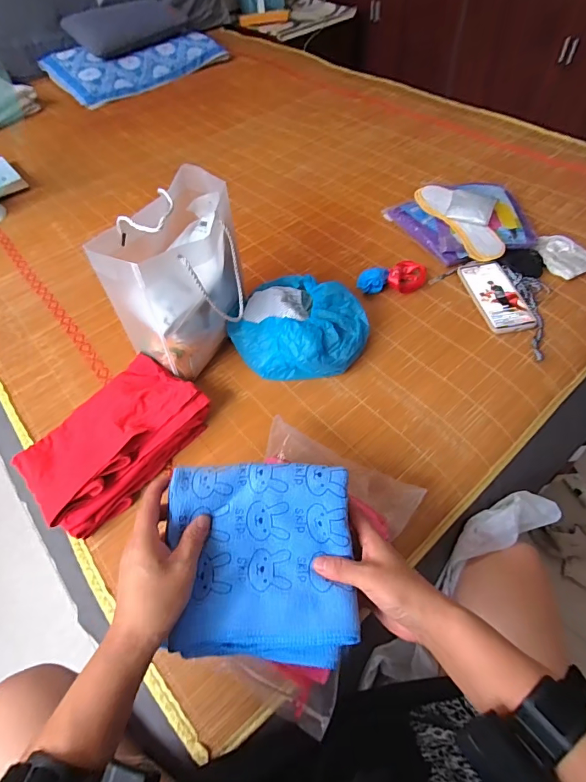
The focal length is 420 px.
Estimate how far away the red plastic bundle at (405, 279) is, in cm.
79.8
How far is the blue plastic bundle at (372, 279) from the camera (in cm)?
78.0
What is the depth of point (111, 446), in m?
0.575
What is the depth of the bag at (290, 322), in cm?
68.0
